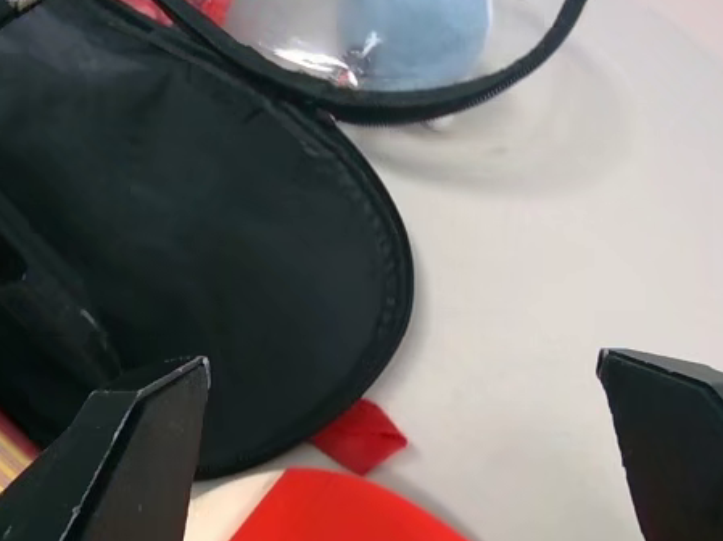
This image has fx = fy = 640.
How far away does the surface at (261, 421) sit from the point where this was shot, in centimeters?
Around 21.5 centimeters.
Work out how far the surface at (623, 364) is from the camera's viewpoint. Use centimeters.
Roughly 9.8 centimeters.
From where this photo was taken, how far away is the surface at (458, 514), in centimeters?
Approximately 22.5 centimeters.
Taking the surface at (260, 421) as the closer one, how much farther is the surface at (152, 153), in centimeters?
3.4 centimeters behind.
